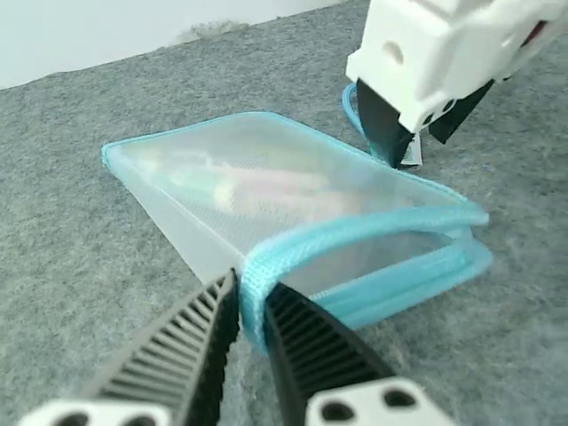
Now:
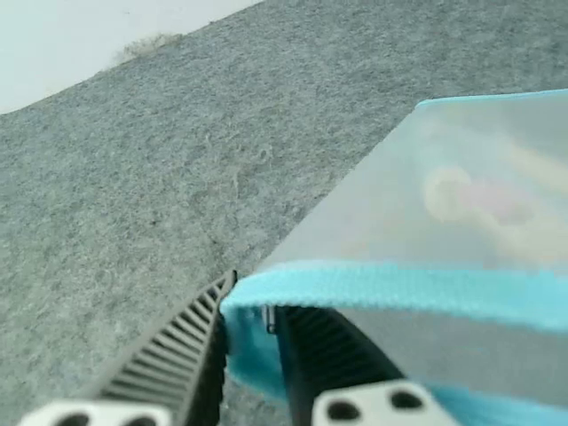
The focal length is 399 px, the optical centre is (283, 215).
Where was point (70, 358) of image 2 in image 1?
[103, 319]
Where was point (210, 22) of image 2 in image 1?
[277, 17]
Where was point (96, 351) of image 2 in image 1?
[129, 318]
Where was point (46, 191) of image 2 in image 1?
[97, 153]
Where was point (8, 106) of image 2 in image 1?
[68, 65]
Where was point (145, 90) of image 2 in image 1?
[206, 72]
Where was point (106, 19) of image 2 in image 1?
out of view
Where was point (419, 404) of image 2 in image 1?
on the gripper
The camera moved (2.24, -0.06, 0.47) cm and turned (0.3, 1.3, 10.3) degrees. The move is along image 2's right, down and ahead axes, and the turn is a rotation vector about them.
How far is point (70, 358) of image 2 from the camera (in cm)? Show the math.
In image 1: (103, 319)
Lens distortion: small
With the camera's turn undone = (103, 319) rotated by (-0.3, -1.3, -10.3) degrees = (114, 354)
Parallax in x = 114 - 70 = 44 px
Pixels from centre = 114 - 283 = -169 px
Depth = (focal length * move right - pixels from centre * move ahead) / parallax = (399 * 2.24 - (-169) * 0.47) / 44 = (893.76 - (-79.43)) / 44 = 973.19 / 44 = 22.1 cm
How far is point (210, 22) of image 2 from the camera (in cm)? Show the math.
In image 1: (277, 17)
Lens distortion: small
With the camera's turn undone = (277, 17) rotated by (-0.3, -1.3, -10.3) degrees = (233, 24)
Parallax in x = 233 - 210 = 23 px
Pixels from centre = 233 - 283 = -50 px
Depth = (focal length * move right - pixels from centre * move ahead) / parallax = (399 * 2.24 - (-50) * 0.47) / 23 = (893.76 - (-23.5)) / 23 = 917.26 / 23 = 39.9 cm
